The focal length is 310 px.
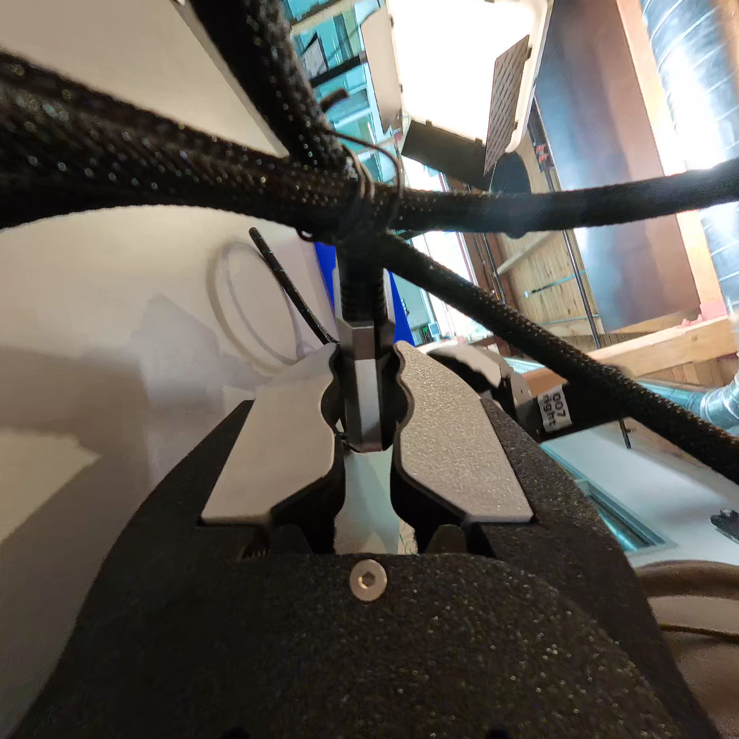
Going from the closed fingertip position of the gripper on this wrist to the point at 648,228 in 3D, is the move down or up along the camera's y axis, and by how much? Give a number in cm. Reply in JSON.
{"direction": "up", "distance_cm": 83.0}

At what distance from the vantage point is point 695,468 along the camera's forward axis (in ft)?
8.26

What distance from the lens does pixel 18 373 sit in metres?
0.08

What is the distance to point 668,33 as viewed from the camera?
1.29 meters

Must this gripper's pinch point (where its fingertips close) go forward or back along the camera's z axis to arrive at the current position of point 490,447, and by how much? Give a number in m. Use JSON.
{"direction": "back", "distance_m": 0.066}

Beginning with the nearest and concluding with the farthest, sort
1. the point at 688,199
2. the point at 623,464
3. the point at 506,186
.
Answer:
1. the point at 688,199
2. the point at 506,186
3. the point at 623,464

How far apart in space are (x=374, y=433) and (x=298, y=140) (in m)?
0.09

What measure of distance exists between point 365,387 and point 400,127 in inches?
31.77

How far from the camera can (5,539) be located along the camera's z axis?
2.72 inches

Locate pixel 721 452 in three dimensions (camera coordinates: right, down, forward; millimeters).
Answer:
(77, 18, 68)

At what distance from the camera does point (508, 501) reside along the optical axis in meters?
0.07

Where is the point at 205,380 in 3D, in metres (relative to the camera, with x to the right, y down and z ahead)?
(-0.078, 0.005, 0.148)

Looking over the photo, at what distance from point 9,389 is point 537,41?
65.8 cm

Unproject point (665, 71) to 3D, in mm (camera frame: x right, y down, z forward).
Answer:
(1284, -1292, 1344)

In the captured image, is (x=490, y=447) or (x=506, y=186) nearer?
(x=490, y=447)

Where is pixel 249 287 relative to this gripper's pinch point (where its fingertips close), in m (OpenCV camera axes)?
(-0.086, -0.050, 0.082)

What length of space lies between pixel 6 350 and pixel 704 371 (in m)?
3.28

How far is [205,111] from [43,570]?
30.8 cm

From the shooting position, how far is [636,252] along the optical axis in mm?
1871

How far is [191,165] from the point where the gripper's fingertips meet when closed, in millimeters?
103

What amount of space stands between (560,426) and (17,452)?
1.119 ft

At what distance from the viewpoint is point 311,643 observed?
0.04m

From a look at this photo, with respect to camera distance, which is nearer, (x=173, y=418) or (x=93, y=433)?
(x=93, y=433)

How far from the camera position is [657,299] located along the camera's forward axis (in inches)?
72.97

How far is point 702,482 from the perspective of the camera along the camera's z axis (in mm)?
2349

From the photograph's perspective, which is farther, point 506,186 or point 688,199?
point 506,186

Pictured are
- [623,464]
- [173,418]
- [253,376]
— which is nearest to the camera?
[173,418]
